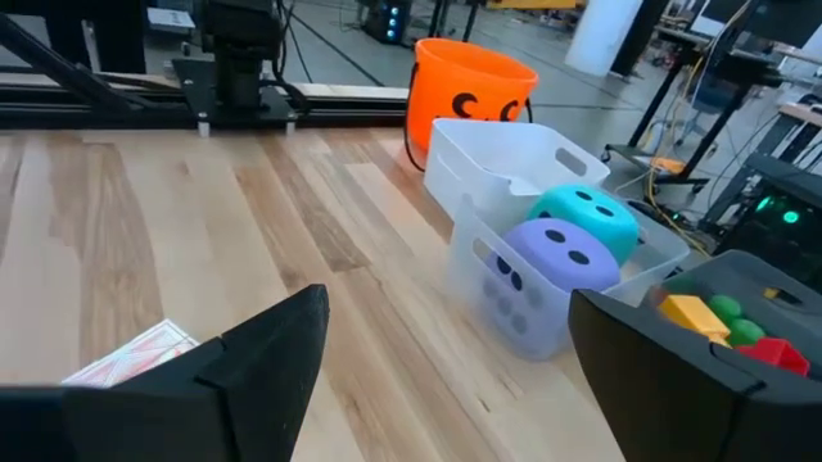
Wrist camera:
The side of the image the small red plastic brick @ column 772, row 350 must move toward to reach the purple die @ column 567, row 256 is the left.
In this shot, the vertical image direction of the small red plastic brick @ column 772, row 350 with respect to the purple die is down.
